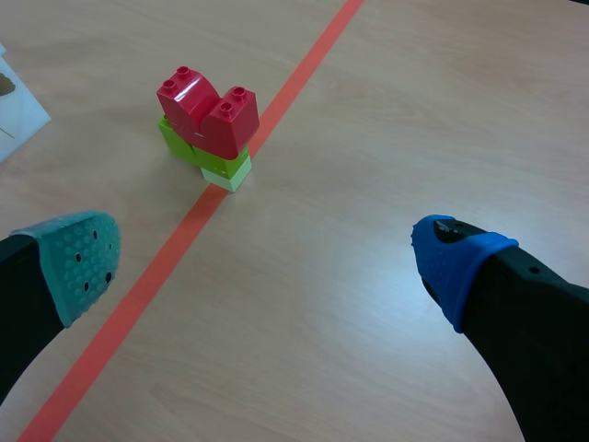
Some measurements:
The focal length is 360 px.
Looking through the camera, pixel (323, 154) is about 35.2cm away.
Looking through the camera, pixel (243, 273) is about 29.4cm away.
Looking through the camera, pixel (381, 210) is about 32.2cm away.
Looking through the camera, pixel (481, 332) is about 8.5cm away.
